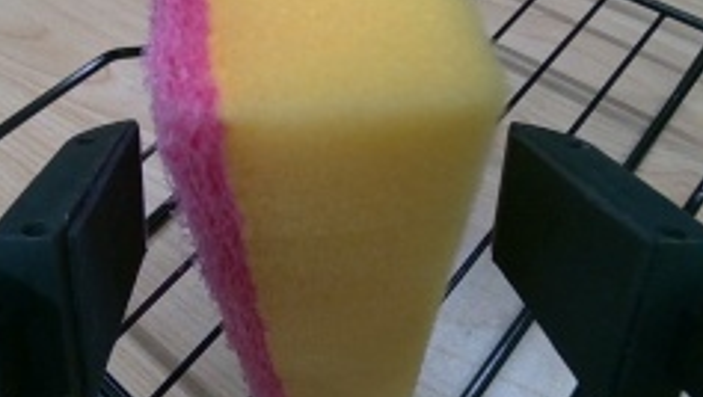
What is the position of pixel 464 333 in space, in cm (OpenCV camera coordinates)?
(3.1, 3.7, 19.0)

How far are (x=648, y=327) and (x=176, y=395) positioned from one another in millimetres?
136

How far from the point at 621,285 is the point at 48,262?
0.07 metres

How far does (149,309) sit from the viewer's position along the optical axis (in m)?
0.19

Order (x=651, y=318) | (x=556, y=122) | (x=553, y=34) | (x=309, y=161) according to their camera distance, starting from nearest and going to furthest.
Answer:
1. (x=309, y=161)
2. (x=651, y=318)
3. (x=556, y=122)
4. (x=553, y=34)

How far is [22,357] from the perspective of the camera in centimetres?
7.1

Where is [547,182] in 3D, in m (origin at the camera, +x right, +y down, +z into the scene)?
(0.027, -0.002, 0.094)

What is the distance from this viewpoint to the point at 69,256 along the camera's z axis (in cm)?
7.0

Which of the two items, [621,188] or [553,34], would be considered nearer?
[621,188]

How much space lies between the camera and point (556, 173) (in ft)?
0.30

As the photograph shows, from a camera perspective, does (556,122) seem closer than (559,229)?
No

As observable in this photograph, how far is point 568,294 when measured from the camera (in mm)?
91

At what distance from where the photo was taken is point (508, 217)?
0.11 m

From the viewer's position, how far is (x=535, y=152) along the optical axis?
0.10 meters

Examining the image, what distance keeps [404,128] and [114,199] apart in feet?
0.16

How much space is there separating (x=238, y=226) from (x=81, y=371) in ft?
0.09

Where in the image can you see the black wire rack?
(591, 60)

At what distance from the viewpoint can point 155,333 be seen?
0.619 ft
